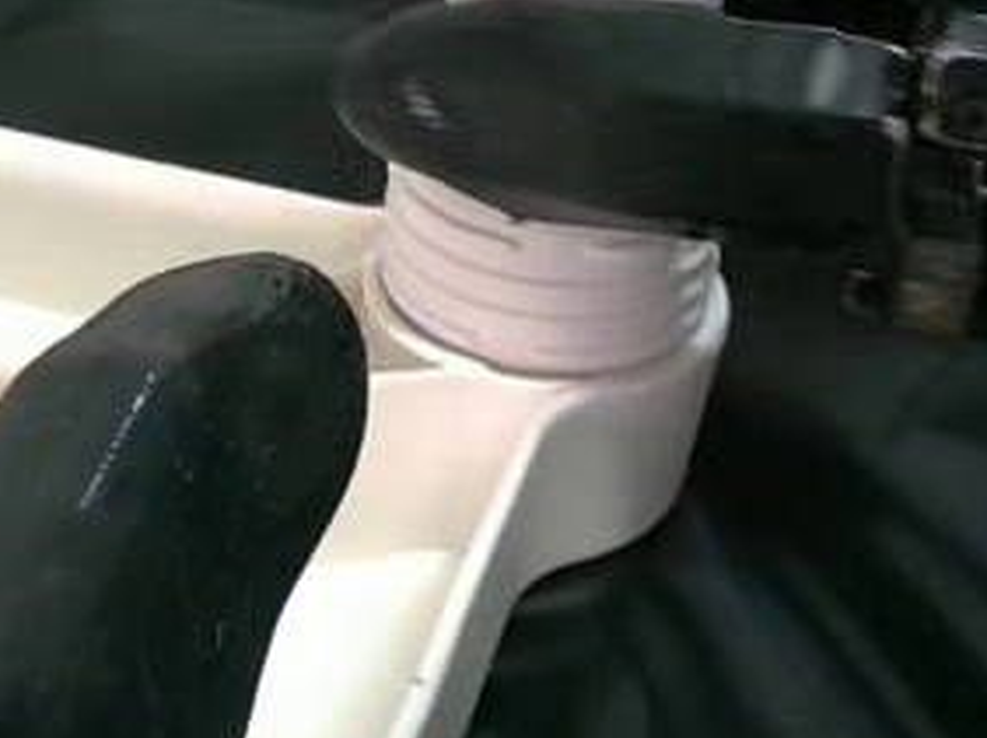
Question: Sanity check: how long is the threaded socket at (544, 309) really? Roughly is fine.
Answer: Approx. 5 cm

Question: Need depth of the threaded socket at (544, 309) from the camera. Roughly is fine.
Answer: Approx. 20 cm

